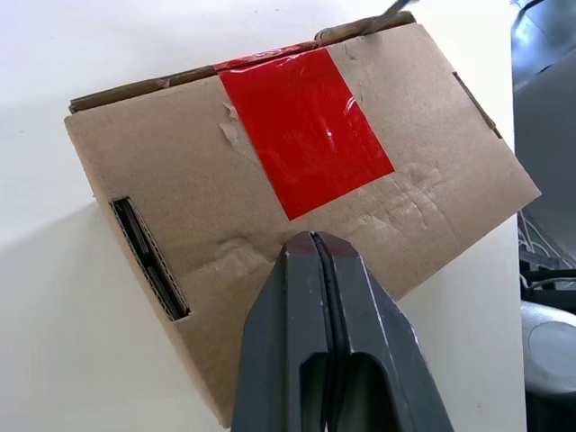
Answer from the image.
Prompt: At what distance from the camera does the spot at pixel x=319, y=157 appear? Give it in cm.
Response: Maybe 11.1 centimetres.

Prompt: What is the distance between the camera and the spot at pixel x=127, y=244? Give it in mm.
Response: Close to 89 millimetres.

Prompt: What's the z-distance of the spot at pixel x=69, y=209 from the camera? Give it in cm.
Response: Looks like 13.5 centimetres.

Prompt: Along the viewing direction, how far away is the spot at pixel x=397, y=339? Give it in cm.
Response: It's roughly 6.0 centimetres from the lens.

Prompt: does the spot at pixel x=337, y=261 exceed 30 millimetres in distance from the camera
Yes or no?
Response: Yes

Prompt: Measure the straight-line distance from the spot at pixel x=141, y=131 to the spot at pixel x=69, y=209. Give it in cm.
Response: Just about 6.2 centimetres.

